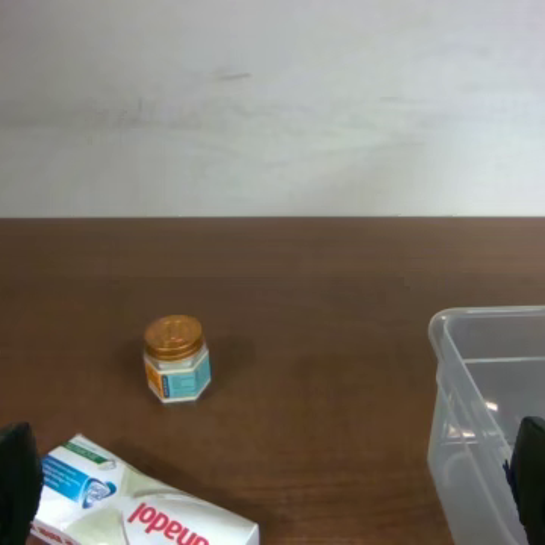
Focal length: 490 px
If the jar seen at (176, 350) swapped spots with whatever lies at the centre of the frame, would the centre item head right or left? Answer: Left.
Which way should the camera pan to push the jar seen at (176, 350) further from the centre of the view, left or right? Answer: Right.
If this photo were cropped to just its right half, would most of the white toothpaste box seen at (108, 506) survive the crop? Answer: No.
